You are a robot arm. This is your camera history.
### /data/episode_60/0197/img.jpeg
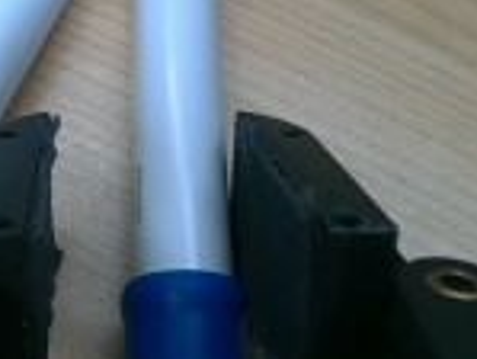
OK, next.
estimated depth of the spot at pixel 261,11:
0.135 m
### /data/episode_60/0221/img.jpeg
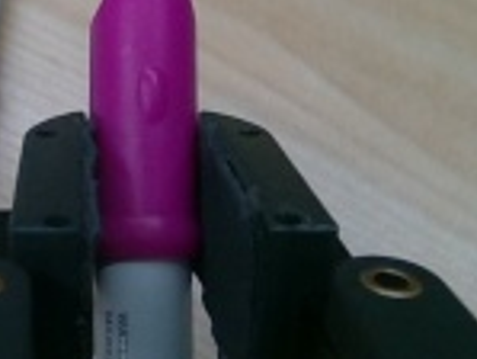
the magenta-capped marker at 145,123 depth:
0.098 m
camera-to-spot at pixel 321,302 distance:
0.079 m
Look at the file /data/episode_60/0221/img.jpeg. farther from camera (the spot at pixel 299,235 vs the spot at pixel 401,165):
the spot at pixel 401,165
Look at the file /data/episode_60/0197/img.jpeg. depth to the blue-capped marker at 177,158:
0.093 m
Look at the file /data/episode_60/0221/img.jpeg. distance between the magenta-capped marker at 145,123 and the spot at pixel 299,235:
0.032 m
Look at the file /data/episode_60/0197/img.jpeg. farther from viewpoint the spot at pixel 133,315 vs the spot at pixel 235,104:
the spot at pixel 235,104
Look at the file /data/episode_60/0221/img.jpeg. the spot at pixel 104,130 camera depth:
0.099 m
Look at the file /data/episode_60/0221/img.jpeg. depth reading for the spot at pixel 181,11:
0.110 m
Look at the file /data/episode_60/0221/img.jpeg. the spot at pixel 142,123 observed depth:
0.098 m
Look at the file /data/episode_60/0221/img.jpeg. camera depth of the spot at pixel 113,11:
0.108 m
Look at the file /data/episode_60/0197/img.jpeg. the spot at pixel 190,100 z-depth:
0.098 m
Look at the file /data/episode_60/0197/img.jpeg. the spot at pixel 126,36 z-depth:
0.126 m
